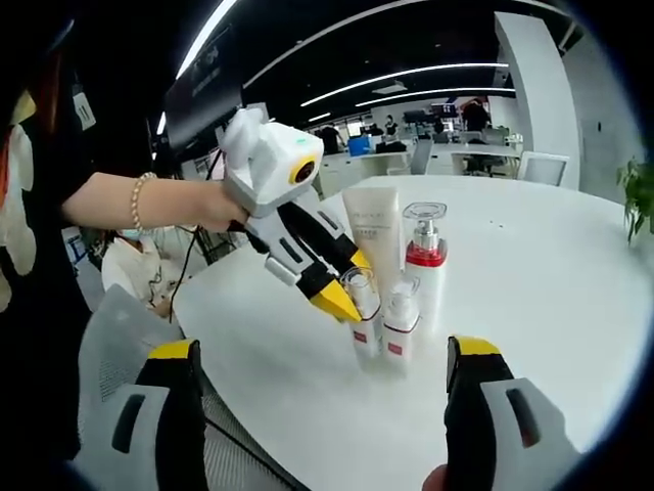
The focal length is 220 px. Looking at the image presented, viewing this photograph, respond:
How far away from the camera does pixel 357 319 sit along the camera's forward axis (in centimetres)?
18.6

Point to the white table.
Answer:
(531, 307)

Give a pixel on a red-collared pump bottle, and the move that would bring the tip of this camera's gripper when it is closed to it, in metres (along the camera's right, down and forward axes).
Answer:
[424, 261], offset (0.078, -0.042, 0.050)

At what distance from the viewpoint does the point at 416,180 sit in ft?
3.11

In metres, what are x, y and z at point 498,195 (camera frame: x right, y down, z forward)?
(0.619, -0.178, 0.568)

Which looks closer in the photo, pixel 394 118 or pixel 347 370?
pixel 347 370

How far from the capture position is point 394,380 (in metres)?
0.20

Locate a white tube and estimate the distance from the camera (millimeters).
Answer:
(374, 230), 207 millimeters

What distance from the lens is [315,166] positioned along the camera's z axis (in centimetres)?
17.3

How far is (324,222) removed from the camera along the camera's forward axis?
216mm

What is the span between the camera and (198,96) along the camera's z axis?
0.57 metres

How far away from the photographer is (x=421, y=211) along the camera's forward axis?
178 millimetres

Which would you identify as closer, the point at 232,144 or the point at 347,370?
the point at 232,144

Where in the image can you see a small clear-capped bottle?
(362, 312)

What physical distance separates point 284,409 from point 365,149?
2986 mm

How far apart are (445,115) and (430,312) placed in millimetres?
5351

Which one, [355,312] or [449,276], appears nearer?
[355,312]

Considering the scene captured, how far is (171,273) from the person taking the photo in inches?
30.94

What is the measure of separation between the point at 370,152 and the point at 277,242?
2.87 m

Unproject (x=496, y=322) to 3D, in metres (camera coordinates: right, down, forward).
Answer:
(0.230, 0.102, 0.207)

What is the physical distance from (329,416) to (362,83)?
5397 mm
